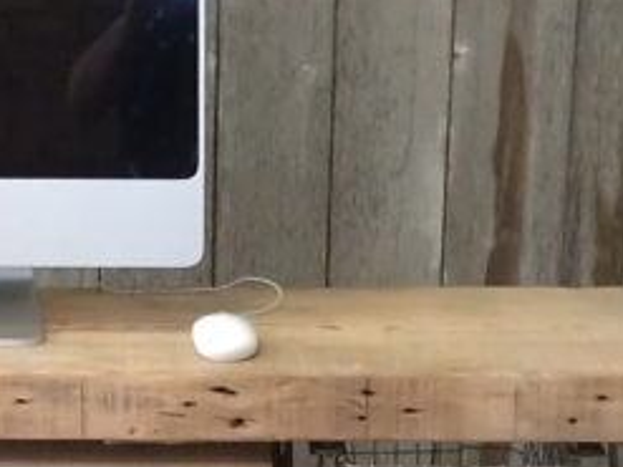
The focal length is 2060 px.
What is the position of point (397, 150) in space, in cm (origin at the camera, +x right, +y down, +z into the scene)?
(10, -10, 247)

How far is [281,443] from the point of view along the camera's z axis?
6.70ft

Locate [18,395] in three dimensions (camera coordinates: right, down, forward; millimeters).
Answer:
(-268, 148, 1877)

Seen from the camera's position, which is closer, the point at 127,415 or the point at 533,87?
the point at 127,415

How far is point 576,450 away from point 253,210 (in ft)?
1.79

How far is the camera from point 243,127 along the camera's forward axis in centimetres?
245

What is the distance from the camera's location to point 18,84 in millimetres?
2015

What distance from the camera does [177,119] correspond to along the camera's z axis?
2.03m

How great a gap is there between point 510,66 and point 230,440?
2.37 ft

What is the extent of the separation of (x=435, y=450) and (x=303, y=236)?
34 cm

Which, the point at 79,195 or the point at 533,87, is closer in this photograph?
the point at 79,195

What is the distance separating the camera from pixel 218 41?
243cm

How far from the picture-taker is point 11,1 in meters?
2.01

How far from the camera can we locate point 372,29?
8.01 feet

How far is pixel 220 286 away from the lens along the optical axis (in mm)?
2327

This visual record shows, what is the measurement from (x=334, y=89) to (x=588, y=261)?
371 millimetres

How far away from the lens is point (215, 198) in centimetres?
246

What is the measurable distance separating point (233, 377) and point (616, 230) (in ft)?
2.47

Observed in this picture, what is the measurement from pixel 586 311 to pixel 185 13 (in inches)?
20.7

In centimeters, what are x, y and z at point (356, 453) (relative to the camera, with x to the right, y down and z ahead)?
(5, 24, 227)
